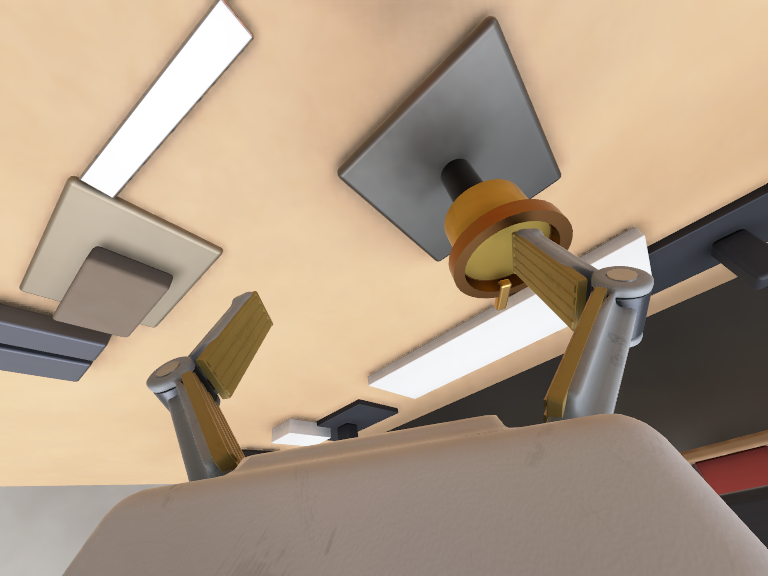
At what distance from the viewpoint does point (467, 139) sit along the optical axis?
0.749 ft

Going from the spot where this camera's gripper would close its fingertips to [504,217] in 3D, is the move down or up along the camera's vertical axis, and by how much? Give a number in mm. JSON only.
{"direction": "up", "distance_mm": 32}

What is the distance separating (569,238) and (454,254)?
2.67 inches

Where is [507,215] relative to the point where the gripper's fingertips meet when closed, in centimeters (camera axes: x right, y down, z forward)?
(6.4, -3.3, -1.7)

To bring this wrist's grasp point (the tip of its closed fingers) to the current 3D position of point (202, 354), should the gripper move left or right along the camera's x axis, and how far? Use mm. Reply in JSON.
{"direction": "left", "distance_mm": 76}

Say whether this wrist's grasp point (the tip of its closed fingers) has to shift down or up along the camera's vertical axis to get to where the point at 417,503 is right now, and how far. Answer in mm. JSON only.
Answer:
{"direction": "down", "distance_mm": 34}

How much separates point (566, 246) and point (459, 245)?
67 mm

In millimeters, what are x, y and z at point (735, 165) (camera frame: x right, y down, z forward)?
(368, -128, 315)

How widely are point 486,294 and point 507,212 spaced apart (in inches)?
2.55

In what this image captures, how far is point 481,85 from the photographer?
202 millimetres

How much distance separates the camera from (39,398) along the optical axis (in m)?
0.418

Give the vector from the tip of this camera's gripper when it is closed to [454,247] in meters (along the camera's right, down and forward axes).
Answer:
(0.042, -0.020, 0.004)

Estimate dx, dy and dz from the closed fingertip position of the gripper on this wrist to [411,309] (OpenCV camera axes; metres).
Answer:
(0.038, 0.034, 0.238)

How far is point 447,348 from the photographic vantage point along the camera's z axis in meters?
0.470

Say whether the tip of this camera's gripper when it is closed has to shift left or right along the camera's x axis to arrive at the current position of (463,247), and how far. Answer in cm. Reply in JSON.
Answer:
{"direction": "right", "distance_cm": 4.5}

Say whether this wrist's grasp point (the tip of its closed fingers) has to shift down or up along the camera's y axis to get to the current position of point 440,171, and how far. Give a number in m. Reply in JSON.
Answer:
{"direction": "up", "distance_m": 0.091}

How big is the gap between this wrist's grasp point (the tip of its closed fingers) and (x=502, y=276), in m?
0.090

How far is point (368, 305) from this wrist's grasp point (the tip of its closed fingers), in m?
0.217

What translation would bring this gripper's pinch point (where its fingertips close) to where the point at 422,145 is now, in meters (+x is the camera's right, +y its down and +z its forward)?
(0.029, -0.103, 0.053)

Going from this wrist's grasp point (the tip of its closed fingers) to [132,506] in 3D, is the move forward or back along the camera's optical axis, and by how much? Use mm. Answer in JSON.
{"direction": "back", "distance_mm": 120}
